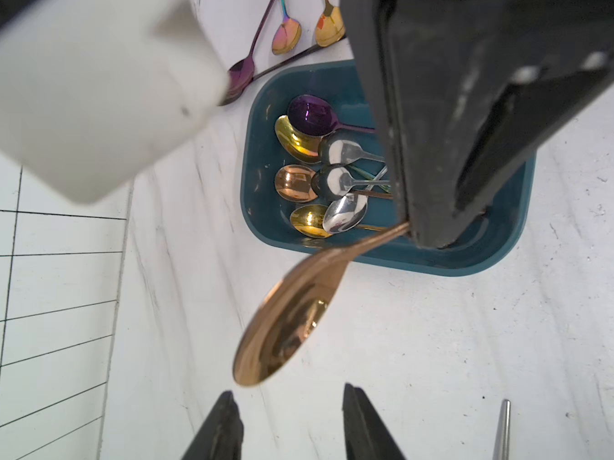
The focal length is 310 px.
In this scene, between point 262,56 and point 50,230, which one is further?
point 50,230

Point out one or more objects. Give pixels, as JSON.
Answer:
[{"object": "copper spoon", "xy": [287, 327]}]

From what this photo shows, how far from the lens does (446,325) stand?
0.299 meters

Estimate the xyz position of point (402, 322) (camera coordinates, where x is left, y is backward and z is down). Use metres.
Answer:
(-0.094, -0.312, 0.086)

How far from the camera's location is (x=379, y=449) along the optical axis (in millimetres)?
70

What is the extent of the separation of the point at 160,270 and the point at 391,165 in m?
0.432

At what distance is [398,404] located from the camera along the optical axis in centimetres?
31.4

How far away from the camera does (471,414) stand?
0.954ft

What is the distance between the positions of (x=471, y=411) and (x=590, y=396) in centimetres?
8.7

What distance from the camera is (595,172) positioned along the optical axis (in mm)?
262

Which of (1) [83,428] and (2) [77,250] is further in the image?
(1) [83,428]

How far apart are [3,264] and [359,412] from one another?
0.497 m

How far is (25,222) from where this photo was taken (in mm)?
382

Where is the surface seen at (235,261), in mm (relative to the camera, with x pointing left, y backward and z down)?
(92, -386, 38)

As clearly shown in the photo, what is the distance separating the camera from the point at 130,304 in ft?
1.514

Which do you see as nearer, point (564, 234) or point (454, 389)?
point (564, 234)

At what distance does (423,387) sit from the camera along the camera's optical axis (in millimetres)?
305

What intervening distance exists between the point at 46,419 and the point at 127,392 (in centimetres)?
11.7
